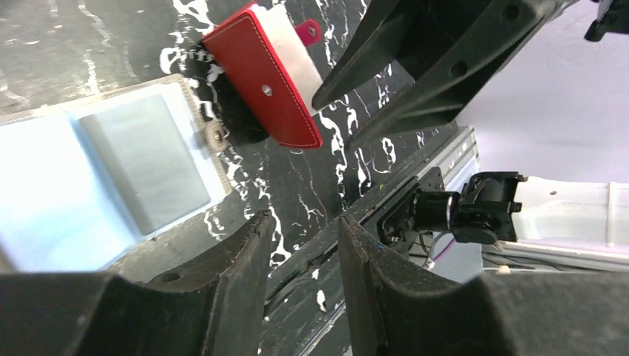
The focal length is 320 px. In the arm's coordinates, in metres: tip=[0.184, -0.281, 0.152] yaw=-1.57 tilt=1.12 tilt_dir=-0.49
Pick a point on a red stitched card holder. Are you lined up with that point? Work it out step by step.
Red stitched card holder: at (256, 44)
Spot straight below the gripper: (189, 209)
Offset right in the image ≈ 0.026 m
Offset up in the image ≈ 0.117 m
Image right, in the arm's axes = (cos(yaw), sin(yaw)) = (cos(-1.57), sin(-1.57)) = (0.001, -1.000)
Image up, in the arm's axes = (-sin(yaw), cos(yaw)) = (1.000, 0.001)
Move = offset right × image right + offset up × image up = 0.026 × (0.001, -1.000) + 0.117 × (1.000, 0.001) = (0.117, -0.026) m
Target = tip + move = (0.184, -0.281) + (0.117, -0.026) = (0.301, -0.307) m
Length of the move = √(0.117² + (-0.026)²) = 0.120 m
Lined up (within 0.02 m)? 0.120 ≥ 0.02, so no
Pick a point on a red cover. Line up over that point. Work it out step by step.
Red cover: at (236, 42)
Spot straight below the gripper: (189, 209)
Offset right in the image ≈ 0.022 m
Offset up in the image ≈ 0.123 m
Image right, in the arm's axes = (cos(yaw), sin(yaw)) = (cos(-1.57), sin(-1.57)) = (0.001, -1.000)
Image up, in the arm's axes = (-sin(yaw), cos(yaw)) = (1.000, 0.001)
Move = offset right × image right + offset up × image up = 0.022 × (0.001, -1.000) + 0.123 × (1.000, 0.001) = (0.123, -0.022) m
Target = tip + move = (0.184, -0.281) + (0.123, -0.022) = (0.307, -0.303) m
Length of the move = √(0.123² + (-0.022)²) = 0.125 m
Lined up before moving (within 0.02 m)? 0.125 ≥ 0.02, so no
